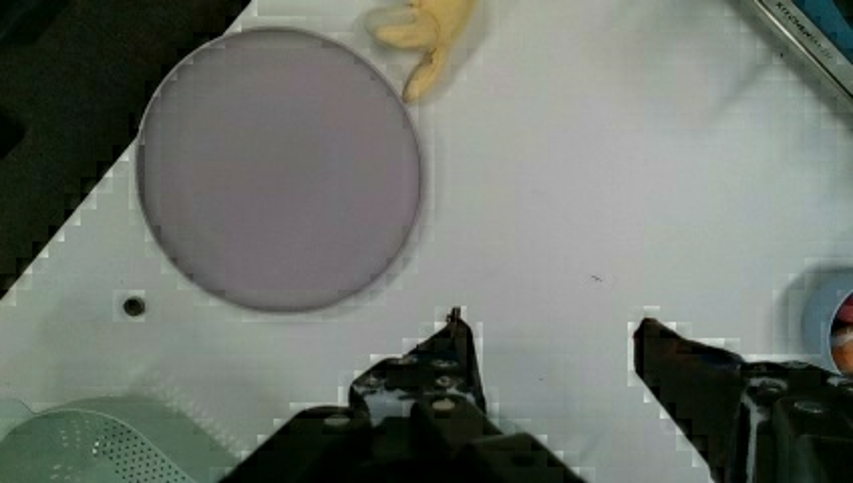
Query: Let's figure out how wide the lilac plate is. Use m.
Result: ~0.210 m
